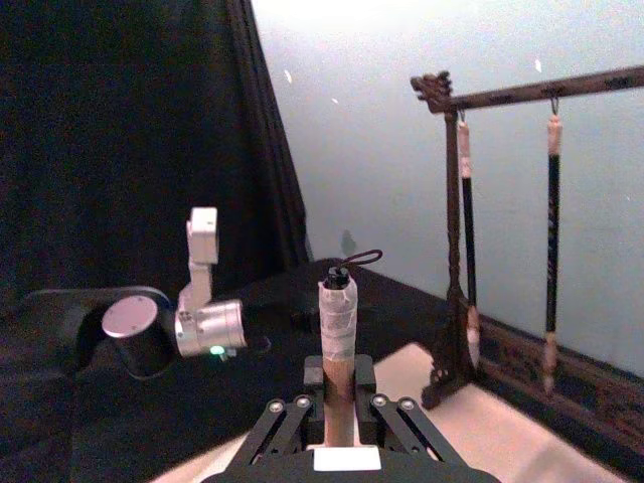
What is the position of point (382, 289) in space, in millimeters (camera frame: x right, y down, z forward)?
(127, 95, 794)

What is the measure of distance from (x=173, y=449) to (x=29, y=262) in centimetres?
54.8

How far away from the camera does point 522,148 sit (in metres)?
0.508

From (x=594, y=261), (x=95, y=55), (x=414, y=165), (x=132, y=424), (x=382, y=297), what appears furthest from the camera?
(x=95, y=55)

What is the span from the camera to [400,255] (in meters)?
0.799

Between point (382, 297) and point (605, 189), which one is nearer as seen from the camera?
point (605, 189)

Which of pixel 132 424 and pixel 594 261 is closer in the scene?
pixel 594 261

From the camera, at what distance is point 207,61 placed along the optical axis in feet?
3.136

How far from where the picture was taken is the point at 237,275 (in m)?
1.059

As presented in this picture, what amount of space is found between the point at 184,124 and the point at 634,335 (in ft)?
3.032

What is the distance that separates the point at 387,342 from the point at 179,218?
596 millimetres

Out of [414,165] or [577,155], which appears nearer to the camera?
[577,155]

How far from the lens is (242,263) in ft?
3.484

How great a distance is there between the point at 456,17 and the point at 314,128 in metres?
0.444

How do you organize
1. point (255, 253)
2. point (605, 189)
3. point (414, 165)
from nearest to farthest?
point (605, 189)
point (414, 165)
point (255, 253)

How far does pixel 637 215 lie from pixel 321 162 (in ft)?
2.120

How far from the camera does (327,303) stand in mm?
138

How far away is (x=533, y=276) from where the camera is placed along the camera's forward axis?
21.69 inches

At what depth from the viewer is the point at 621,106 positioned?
403 mm

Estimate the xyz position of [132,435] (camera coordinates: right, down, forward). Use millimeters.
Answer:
(-244, 252, 512)

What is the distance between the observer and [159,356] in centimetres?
44.7

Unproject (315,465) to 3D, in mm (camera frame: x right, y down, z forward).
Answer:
(-1, 53, 93)

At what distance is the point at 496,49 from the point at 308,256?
0.777m
